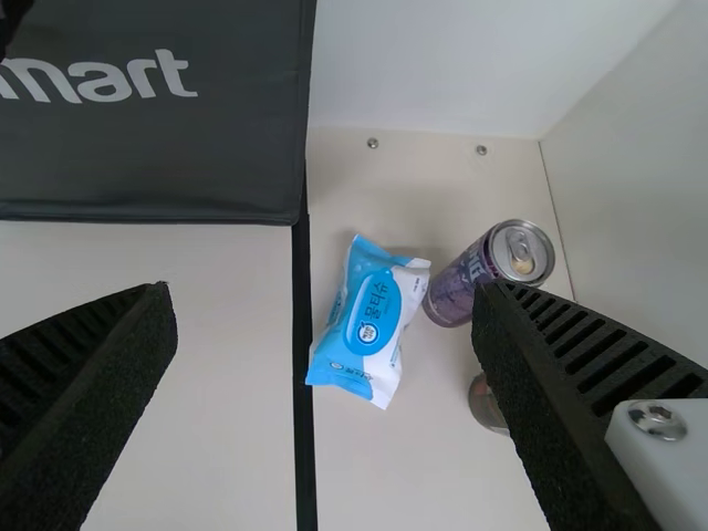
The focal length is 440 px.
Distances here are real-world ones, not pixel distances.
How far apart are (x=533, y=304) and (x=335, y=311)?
1.055 ft

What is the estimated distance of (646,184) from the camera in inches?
16.15

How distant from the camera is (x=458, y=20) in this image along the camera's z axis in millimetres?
390

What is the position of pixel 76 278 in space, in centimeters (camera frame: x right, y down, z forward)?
(-26.2, 1.2, 40.6)

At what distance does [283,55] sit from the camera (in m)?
0.255

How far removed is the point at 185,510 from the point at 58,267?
251mm

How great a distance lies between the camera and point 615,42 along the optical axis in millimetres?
422

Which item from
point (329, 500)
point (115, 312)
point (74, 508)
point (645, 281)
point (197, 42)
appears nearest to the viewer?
point (74, 508)

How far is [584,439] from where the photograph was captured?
2.52 inches

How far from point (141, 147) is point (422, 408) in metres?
0.338

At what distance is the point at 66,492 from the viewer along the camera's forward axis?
6.8 centimetres

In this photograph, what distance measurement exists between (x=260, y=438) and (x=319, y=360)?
8.9cm

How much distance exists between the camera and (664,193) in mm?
393

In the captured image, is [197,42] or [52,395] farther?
[197,42]

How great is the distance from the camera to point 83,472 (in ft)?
0.239

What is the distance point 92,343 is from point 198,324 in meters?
0.343

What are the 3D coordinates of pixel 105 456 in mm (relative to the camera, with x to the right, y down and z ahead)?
(-47, 36, 80)

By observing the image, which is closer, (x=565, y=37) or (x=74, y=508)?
(x=74, y=508)

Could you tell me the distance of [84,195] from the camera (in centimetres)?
39.2

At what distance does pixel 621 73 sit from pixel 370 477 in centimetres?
46.9

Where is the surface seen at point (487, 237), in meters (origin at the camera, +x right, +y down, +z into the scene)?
(0.101, -0.021, 0.330)

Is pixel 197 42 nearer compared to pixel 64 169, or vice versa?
pixel 197 42

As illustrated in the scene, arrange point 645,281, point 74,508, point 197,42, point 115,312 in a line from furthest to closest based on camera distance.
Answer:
point 645,281 → point 197,42 → point 115,312 → point 74,508
